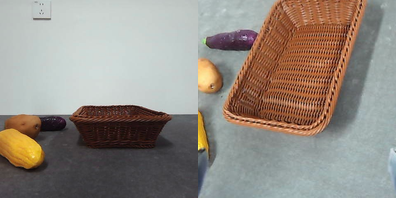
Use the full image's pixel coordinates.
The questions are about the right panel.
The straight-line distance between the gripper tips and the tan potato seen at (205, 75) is 44.3 cm.
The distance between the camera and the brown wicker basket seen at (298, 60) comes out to 51.2 cm.
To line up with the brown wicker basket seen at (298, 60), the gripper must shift left.
